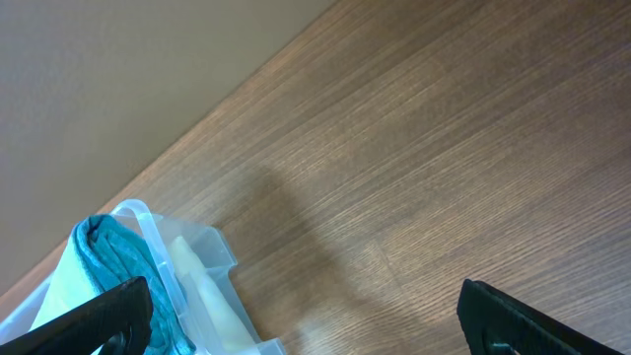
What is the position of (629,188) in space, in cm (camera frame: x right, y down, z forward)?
(27.8, 1.1, 27.8)

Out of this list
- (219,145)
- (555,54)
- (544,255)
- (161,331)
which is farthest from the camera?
(219,145)

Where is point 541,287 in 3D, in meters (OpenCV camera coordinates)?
(0.209, 0.101, 0.289)

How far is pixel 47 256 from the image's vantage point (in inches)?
22.34

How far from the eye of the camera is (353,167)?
0.38m

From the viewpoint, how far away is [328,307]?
1.180 ft

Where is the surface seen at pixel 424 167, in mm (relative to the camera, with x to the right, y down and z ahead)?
(122, -10, 349)

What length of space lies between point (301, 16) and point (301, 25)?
0.01 m

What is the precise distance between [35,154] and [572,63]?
1.992 feet

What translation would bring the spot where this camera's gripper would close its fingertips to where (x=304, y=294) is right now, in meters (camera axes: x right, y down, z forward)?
(-0.010, 0.103, 0.279)

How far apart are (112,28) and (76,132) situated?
154 millimetres

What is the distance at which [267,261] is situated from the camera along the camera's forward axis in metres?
0.40

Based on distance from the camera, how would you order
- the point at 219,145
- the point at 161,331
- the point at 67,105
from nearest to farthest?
the point at 161,331
the point at 67,105
the point at 219,145

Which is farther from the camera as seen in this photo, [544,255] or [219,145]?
[219,145]

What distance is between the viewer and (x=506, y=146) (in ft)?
1.05

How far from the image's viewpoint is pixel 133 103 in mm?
401

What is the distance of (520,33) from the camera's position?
13.25 inches

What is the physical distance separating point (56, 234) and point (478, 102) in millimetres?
667

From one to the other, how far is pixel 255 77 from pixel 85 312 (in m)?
0.43

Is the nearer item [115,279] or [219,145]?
[115,279]

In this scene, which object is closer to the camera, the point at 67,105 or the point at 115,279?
the point at 115,279

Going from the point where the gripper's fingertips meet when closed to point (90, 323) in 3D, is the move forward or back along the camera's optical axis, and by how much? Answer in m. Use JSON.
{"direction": "back", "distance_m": 0.027}

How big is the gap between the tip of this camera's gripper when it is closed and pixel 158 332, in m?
0.23

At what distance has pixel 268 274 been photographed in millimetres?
396

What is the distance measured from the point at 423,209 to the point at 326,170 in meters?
0.12

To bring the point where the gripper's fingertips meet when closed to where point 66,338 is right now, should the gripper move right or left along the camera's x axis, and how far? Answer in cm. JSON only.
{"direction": "left", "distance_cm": 4.7}

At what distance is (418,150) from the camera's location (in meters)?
0.35
